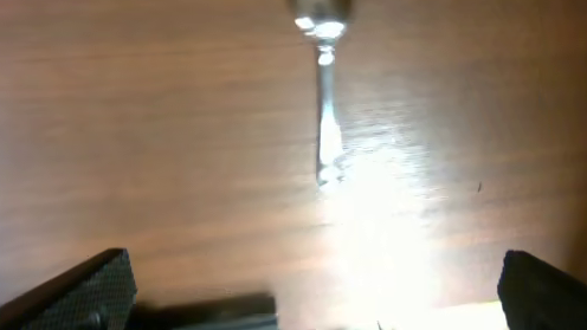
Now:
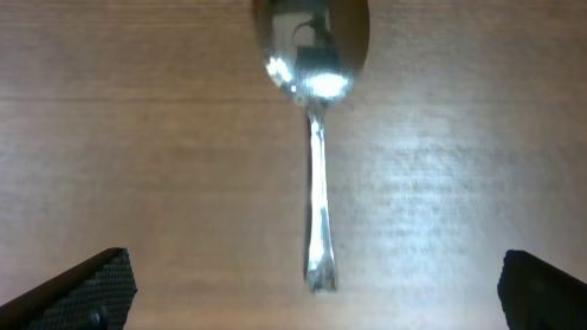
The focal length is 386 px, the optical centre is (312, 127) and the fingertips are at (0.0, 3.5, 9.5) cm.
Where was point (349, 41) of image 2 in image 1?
[341, 4]
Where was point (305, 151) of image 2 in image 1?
[312, 78]
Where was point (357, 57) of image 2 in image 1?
[348, 11]
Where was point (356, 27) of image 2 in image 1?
out of view
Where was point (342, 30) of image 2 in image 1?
out of view
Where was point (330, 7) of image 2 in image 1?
out of view
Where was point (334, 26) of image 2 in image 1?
out of view
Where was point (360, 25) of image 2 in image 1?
out of view
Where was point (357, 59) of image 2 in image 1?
[348, 13]
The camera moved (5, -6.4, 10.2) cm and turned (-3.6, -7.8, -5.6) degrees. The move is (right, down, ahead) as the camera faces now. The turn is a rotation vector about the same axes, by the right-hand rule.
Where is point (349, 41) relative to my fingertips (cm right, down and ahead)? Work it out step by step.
Match in image 1: (341, 4)
Lens distortion: small
Without the rotation = (341, 4) rotated by (3.6, 7.8, 5.6) degrees = (410, -20)
Shift in x = 410 - 349 = 61 px
Pixels from centre = 410 - 312 = 98 px
Depth = (focal length × move right - pixels from centre × move ahead) / shift = (386 × 5 - 98 × 10.2) / 61 = (1930 - 999.6) / 61 = 930.4 / 61 = 15.3 cm
Right of the camera = (x - centre x) × depth / focal length = (349 - 312) × 15.3 / 386 = 1.5 cm
Down from the camera = (y - centre y) × depth / focal length = (41 - 127) × 15.3 / 386 = -3.4 cm
From the fingertips = (right, down, depth) - fingertips = (1.5, -3.4, 15.3) - (0.0, 3.5, 9.5) = (1.5, -6.9, 5.8) cm
Would closing now pinch that exact spot? no
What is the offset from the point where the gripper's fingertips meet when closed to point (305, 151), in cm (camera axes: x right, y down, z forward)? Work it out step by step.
Match in image 1: (312, 78)
Lens distortion: small
Without the rotation = (312, 78) rotated by (3.6, 7.8, 5.6) degrees = (371, 55)
Shift in y = 55 - 151 = -96 px
Pixels from centre = 55 - 127 = -72 px
Depth = (focal length × move down - pixels from centre × move ahead) / shift = (386 × (-6.4) - (-72) × 10.2) / (-96) = (-2470.4 - (-734.4)) / (-96) = -1736 / (-96) = 18.1 cm
Right of the camera = (x - centre x) × depth / focal length = (305 - 312) × 18.1 / 386 = -0.3 cm
Down from the camera = (y - centre y) × depth / focal length = (151 - 127) × 18.1 / 386 = 1.1 cm
From the fingertips = (right, down, depth) - fingertips = (-0.3, 1.1, 18.1) - (0.0, 3.5, 9.5) = (-0.3, -2.4, 8.6) cm
Would closing now pinch that exact spot? no
